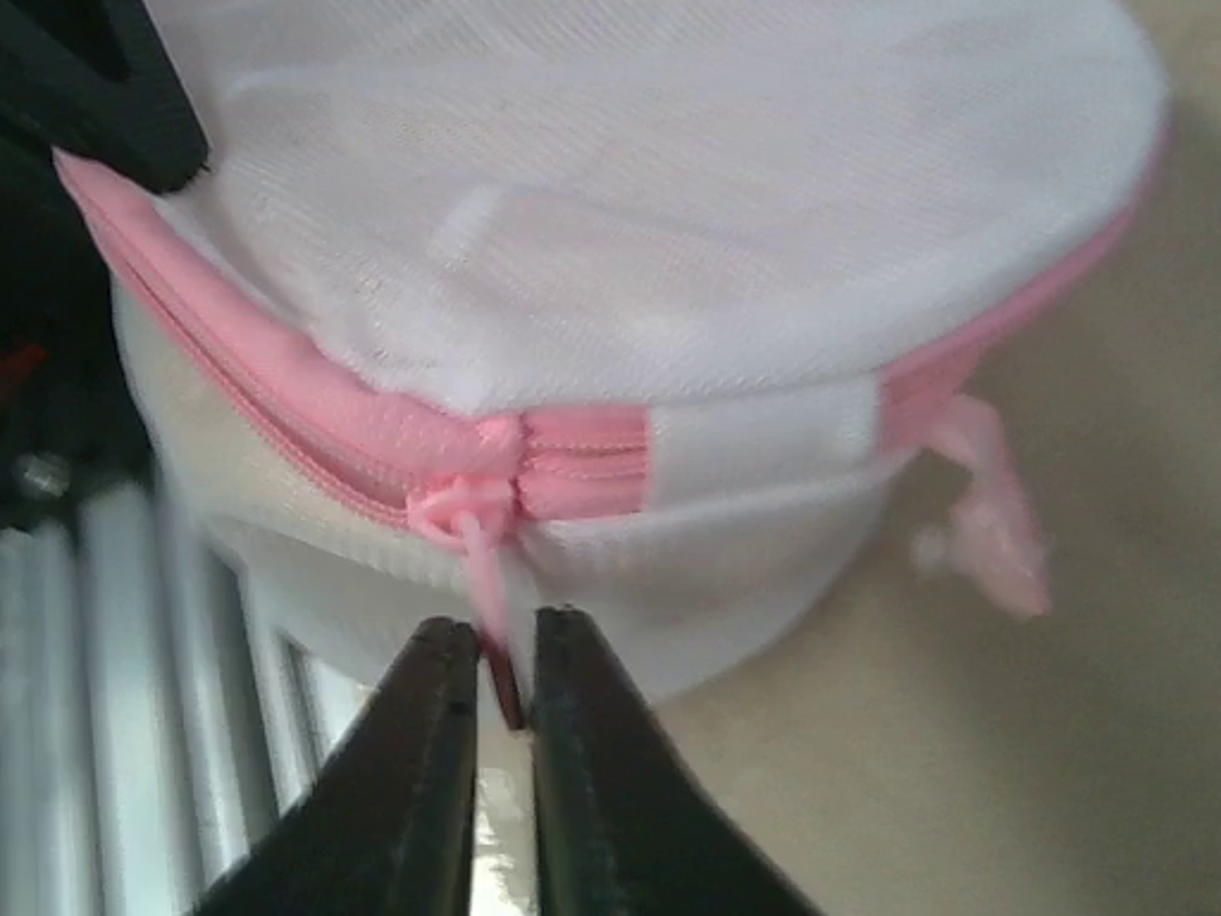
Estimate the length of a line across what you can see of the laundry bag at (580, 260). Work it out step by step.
Real size ≈ 12.1 cm
Edges: (94, 231), (1063, 289)
Size in the image = √((1063 − 94)² + (289 − 231)²) = 971 px
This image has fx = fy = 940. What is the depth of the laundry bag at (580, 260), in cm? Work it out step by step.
Distance = focal length × real size ÷ size in the image = 940 × 12.1 ÷ 971 = 11.7 cm
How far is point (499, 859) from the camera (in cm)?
21.0
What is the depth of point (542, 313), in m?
0.11
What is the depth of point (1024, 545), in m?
0.20
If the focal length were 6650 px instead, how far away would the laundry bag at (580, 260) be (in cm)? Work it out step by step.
Distance = focal length × real size ÷ size in the image = 6650 × 12.1 ÷ 971 = 82.9 cm
